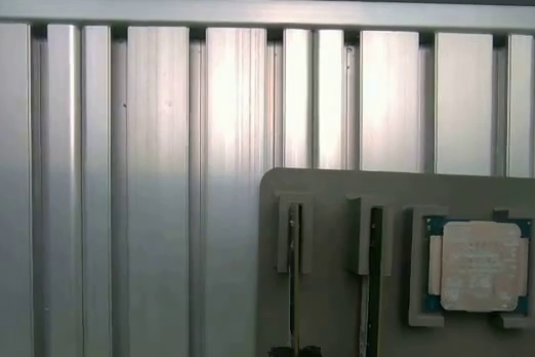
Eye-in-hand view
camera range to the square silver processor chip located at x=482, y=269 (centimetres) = 19.2
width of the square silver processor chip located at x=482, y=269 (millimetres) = 41
